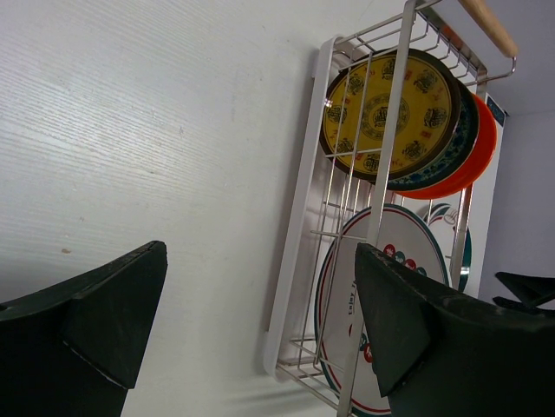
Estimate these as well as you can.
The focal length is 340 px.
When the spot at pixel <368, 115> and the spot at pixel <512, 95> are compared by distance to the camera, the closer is the spot at pixel <368, 115>.
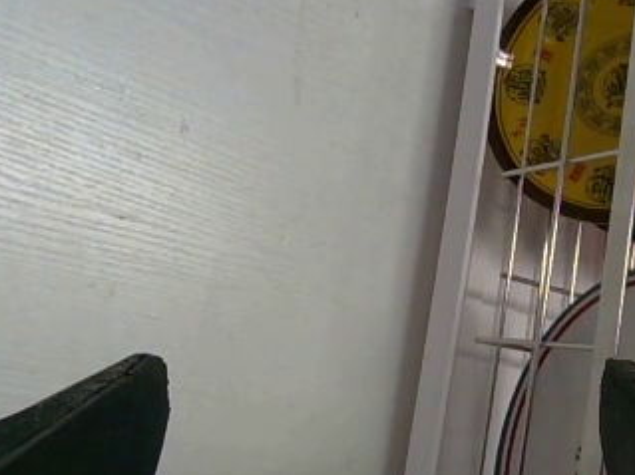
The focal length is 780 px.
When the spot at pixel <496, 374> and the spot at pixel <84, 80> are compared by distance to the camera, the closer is the spot at pixel <84, 80>.
